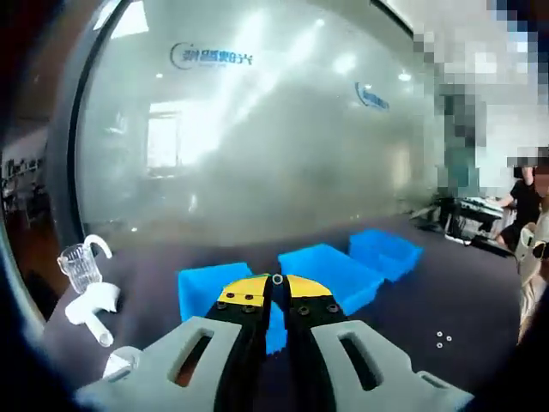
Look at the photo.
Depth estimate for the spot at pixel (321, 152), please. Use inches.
Maybe 21.6 inches.
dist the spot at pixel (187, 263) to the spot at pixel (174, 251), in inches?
Approximately 3.0 inches.
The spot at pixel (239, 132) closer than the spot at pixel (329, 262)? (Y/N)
N
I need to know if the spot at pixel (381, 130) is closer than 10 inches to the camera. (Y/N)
N
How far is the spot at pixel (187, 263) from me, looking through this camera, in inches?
Its depth is about 14.3 inches.
